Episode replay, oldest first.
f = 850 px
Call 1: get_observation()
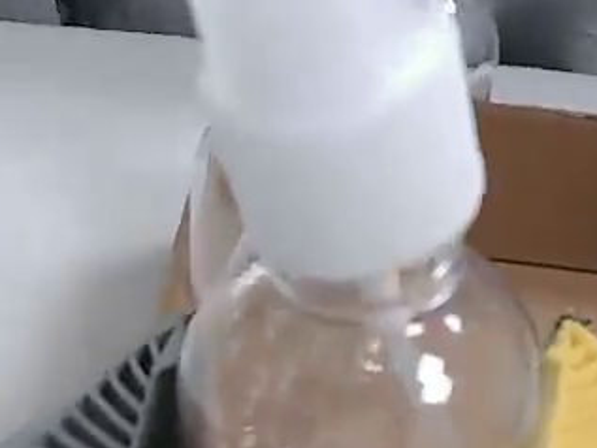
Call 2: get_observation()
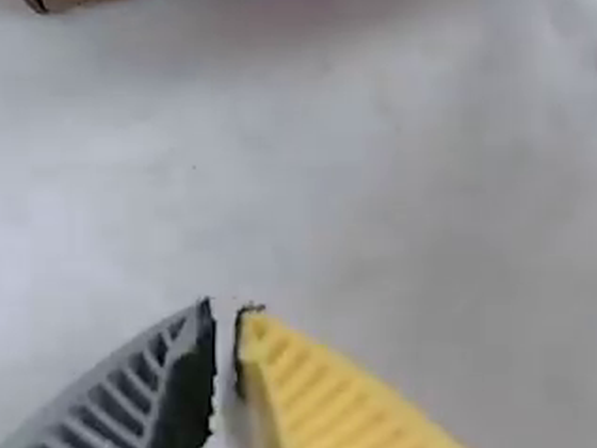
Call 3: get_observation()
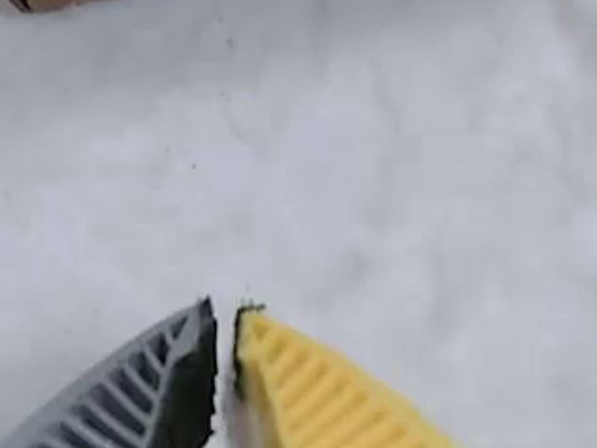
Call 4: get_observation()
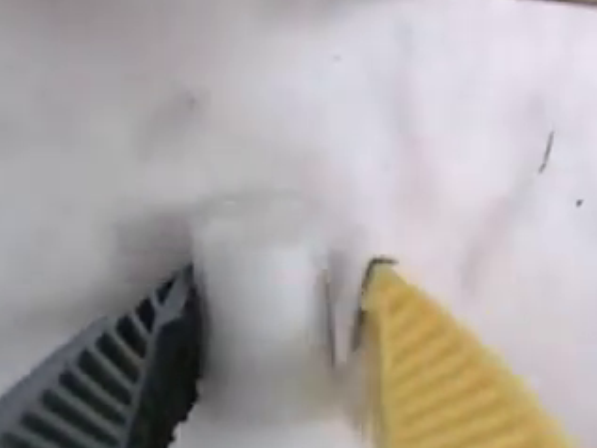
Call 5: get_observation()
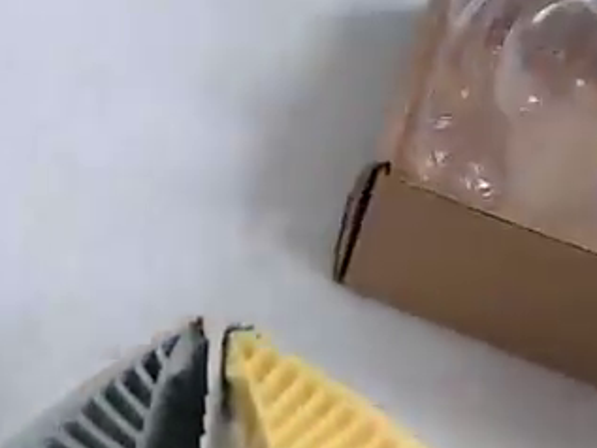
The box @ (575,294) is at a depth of 9 inches.
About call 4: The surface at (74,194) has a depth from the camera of 5 inches.
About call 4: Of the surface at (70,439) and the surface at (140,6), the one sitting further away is the surface at (140,6).
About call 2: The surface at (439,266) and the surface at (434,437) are 3 inches apart.
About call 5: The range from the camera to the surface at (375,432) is 4 inches.
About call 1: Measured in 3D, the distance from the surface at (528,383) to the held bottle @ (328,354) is 1 inch.
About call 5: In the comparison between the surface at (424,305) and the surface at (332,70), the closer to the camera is the surface at (424,305).
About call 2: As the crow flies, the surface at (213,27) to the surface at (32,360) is 3 inches.
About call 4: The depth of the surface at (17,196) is 5 inches.
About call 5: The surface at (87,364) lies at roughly 9 inches from the camera.
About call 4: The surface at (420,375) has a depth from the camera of 4 inches.
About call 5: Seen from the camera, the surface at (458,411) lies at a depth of 10 inches.
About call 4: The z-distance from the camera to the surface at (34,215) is 5 inches.
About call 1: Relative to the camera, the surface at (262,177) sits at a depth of 3 inches.
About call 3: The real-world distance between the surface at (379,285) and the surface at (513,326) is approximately 1 inch.
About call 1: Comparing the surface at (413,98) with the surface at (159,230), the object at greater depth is the surface at (159,230).
